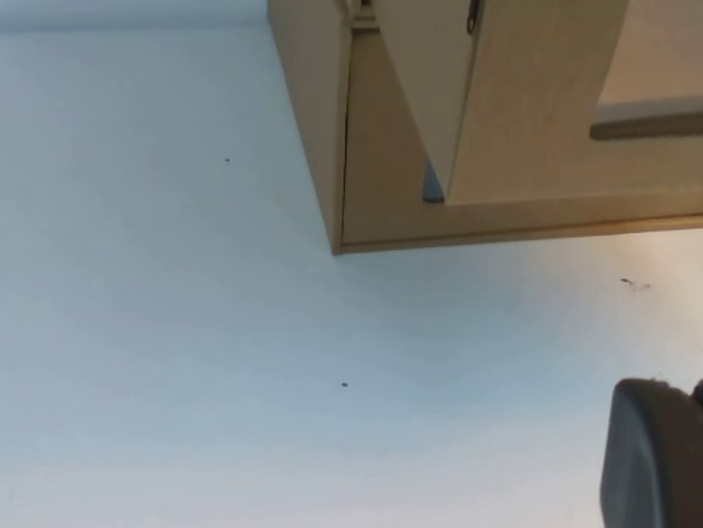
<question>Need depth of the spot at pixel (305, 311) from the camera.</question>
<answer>0.445 m</answer>
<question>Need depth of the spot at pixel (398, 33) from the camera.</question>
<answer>0.342 m</answer>
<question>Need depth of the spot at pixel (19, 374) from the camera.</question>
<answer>0.400 m</answer>
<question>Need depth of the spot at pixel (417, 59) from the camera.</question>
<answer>0.321 m</answer>
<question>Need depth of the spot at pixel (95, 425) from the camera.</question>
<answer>0.380 m</answer>
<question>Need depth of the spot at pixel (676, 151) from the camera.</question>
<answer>0.298 m</answer>
